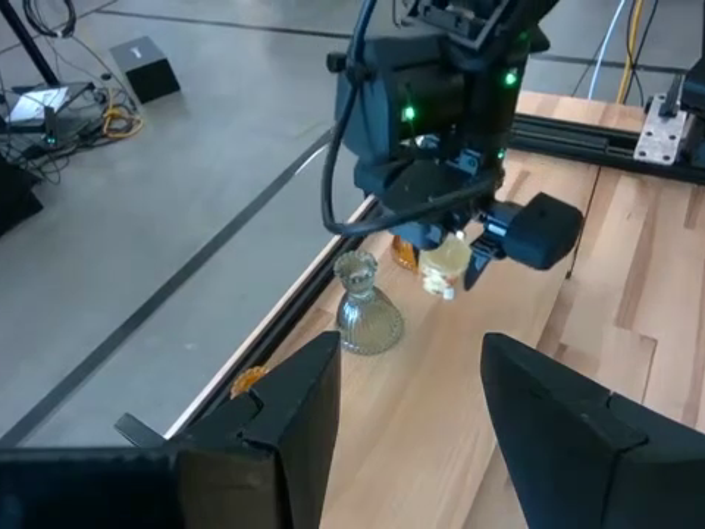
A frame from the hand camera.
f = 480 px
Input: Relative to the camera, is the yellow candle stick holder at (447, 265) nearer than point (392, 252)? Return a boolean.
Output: True
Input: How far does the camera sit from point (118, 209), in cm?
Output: 230.7 cm.
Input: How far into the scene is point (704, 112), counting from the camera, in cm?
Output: 54.7 cm.
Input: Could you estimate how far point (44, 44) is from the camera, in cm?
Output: 320.5 cm.
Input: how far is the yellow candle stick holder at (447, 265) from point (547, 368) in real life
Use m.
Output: 0.337 m.
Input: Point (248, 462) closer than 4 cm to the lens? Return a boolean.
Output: False
